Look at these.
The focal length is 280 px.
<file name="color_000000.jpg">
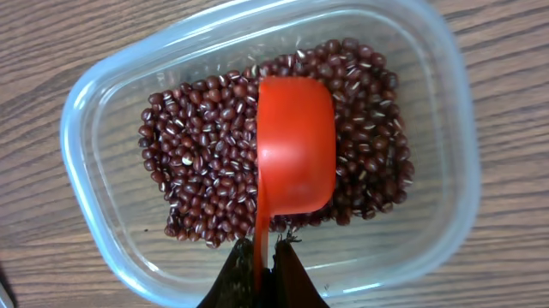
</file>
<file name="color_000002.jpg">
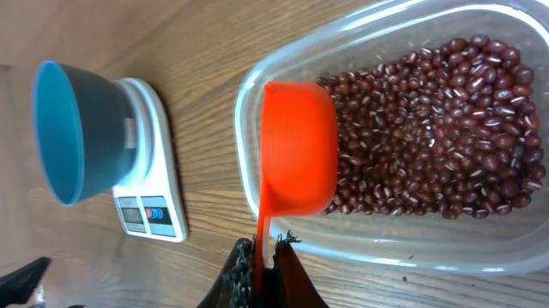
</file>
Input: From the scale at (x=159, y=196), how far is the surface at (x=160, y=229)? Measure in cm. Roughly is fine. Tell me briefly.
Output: Around 5 centimetres.
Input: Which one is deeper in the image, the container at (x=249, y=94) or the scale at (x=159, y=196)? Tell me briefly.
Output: Looks like the scale.
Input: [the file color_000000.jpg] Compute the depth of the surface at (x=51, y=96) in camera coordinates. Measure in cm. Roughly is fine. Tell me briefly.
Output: The depth is 19 centimetres.
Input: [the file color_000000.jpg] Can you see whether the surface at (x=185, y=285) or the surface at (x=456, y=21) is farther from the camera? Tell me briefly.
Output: The surface at (x=185, y=285) lies farther out.
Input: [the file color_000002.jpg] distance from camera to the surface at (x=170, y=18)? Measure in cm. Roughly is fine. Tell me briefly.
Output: The camera is 33 centimetres from the surface at (x=170, y=18).
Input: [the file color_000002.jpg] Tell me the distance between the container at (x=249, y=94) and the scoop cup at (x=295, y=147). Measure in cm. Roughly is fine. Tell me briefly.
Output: Around 9 centimetres.
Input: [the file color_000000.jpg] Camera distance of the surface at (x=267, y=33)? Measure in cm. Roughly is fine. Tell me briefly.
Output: 16 centimetres from the camera.
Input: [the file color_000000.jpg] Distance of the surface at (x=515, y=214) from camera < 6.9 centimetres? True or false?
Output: false
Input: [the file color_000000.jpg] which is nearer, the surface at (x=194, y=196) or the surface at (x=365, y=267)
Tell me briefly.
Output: Closer: the surface at (x=194, y=196)
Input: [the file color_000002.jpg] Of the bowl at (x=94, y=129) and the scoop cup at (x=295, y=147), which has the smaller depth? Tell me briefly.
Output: It's the scoop cup.
